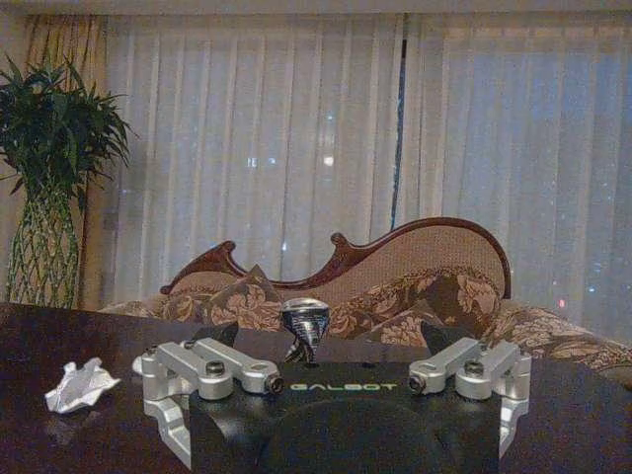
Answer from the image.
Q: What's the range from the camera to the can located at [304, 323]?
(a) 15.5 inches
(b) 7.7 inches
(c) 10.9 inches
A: a
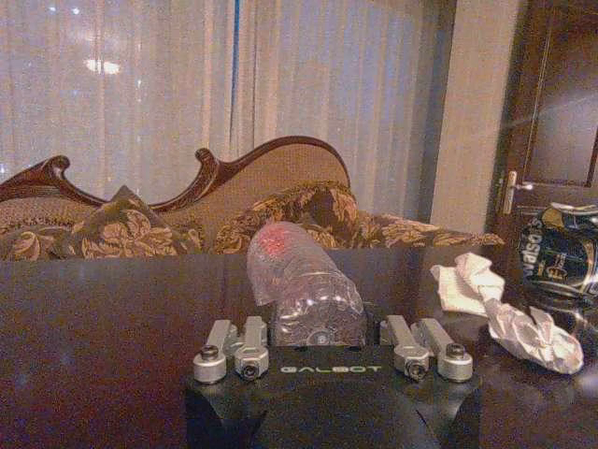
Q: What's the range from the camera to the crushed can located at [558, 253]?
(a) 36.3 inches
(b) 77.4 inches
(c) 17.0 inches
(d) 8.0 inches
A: c
